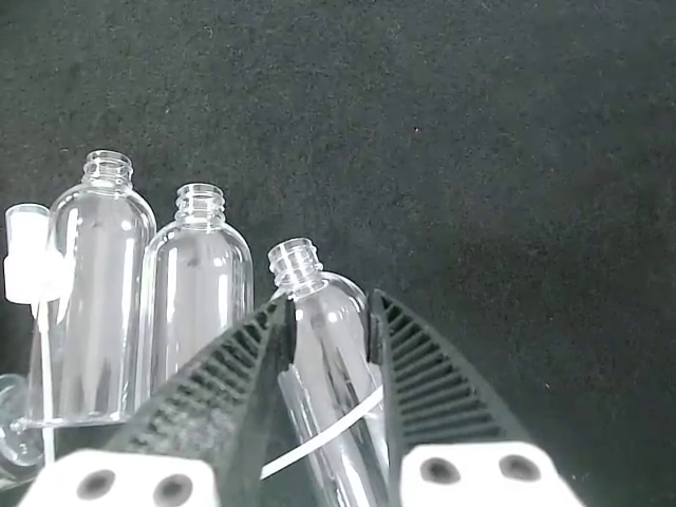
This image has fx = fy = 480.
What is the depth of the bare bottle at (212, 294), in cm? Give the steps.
Actual size ~ 4.0 cm
Opposite edges: (143, 291), (252, 296)
Apparent size = sqrt((252 - 143)**2 + (296 - 291)**2) = 109 px
Depth = focal length * actual size / apparent size = 480 * 4.0 / 109 = 17.6 cm
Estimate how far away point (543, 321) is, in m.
0.18
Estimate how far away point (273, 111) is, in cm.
22.1
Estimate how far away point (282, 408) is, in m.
0.18
